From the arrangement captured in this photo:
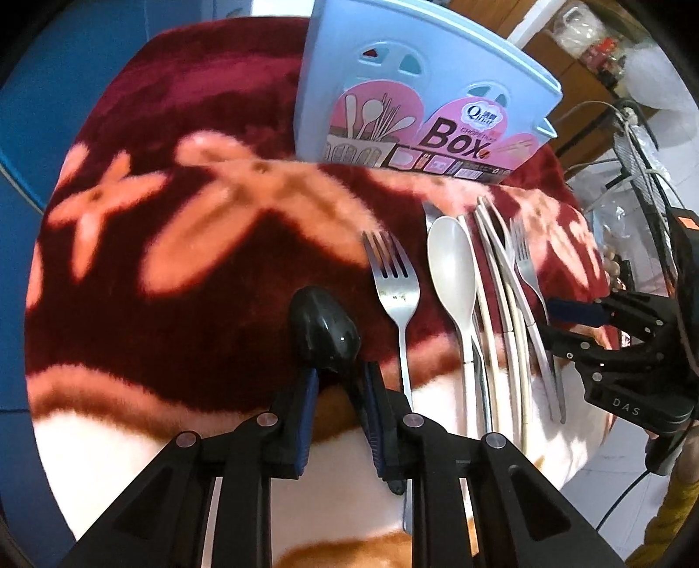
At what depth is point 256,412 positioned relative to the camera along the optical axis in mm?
110

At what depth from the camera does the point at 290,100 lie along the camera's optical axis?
167 mm

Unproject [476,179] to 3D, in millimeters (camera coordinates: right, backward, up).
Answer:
(111, -189, 99)

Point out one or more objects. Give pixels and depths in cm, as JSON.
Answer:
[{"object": "black spoon", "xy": [324, 334], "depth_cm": 10.6}]

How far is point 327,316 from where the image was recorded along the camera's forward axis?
0.352ft

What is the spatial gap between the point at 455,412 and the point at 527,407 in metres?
0.07

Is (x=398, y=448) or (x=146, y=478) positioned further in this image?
(x=398, y=448)

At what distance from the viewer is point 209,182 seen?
0.425 feet

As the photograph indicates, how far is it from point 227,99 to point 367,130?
120 mm

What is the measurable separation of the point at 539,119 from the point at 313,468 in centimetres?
24.6

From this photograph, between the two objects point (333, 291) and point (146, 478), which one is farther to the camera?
point (333, 291)

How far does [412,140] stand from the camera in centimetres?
14.1

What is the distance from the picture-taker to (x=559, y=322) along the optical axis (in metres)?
0.17

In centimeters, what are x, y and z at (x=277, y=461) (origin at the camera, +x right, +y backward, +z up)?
(-1.8, -6.4, -4.5)

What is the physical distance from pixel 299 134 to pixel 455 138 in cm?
9.8

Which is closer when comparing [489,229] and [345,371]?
[345,371]

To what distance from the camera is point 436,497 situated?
47 mm

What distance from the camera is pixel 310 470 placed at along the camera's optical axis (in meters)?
0.11
